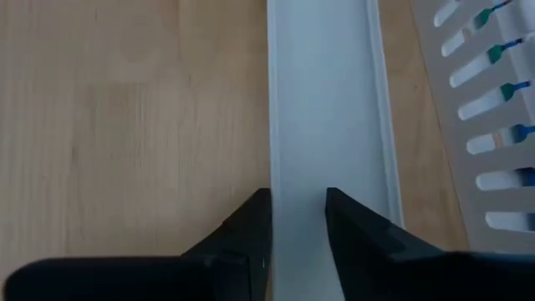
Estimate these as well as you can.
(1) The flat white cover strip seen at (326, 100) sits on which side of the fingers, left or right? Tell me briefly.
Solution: Hmm, right.
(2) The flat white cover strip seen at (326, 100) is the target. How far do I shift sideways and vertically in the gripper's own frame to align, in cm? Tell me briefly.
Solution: You'd move 1.4cm right and 3.5cm up.
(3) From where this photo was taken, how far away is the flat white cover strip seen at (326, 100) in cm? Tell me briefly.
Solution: About 11.5cm.
